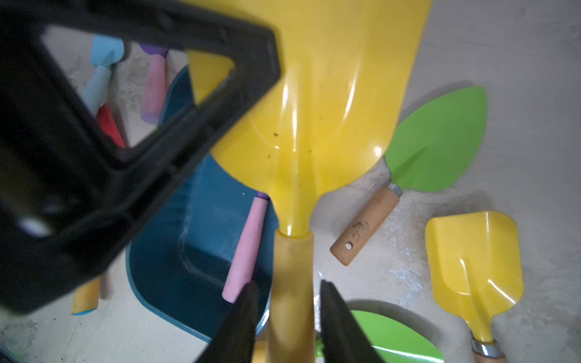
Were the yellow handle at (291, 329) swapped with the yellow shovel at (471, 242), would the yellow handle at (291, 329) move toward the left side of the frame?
no
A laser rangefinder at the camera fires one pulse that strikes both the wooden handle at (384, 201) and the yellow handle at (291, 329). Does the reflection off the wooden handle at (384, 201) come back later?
yes
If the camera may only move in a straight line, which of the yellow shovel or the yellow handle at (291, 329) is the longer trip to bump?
the yellow shovel
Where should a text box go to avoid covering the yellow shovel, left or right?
left
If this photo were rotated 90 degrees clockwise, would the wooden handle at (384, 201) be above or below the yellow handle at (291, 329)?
below
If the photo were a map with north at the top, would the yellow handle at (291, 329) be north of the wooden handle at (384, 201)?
no
